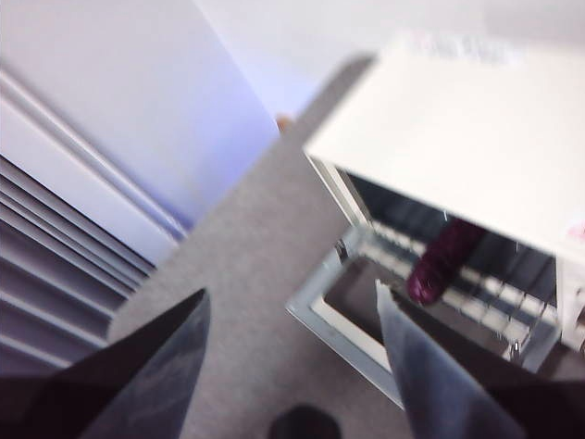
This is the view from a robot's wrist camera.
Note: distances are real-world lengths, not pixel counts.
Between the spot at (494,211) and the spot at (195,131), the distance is 1.170 meters.
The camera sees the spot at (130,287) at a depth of 1.479 meters.
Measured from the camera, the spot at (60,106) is 1.107 meters away.
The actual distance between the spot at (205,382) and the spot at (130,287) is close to 0.957 meters.
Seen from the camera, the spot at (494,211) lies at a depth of 0.343 meters.
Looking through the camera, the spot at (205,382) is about 0.627 meters away.
